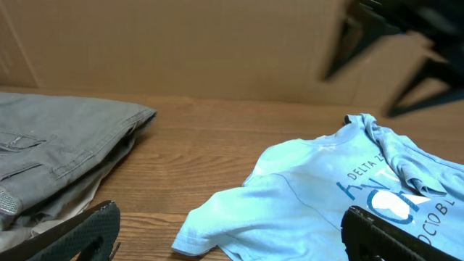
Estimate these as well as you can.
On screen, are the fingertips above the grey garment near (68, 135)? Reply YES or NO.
NO.
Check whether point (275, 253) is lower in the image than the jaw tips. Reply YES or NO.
YES.
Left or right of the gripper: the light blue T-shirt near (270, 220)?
With the gripper as reference, the light blue T-shirt sits to the right.
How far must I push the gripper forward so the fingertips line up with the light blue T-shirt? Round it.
Moving straight along its axis, the tool tip reaches the level of the light blue T-shirt after 0.14 m.
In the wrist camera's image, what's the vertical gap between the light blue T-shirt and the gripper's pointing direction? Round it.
In the gripper frame, the light blue T-shirt's up/down displacement from the approach line is 0.15 m down.
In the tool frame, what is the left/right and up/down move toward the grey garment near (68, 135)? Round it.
Aligning the claw with the grey garment near (68, 135) in the gripper's own frame takes 0.21 m left and 0.06 m down.
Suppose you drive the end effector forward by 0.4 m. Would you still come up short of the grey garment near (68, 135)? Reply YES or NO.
NO
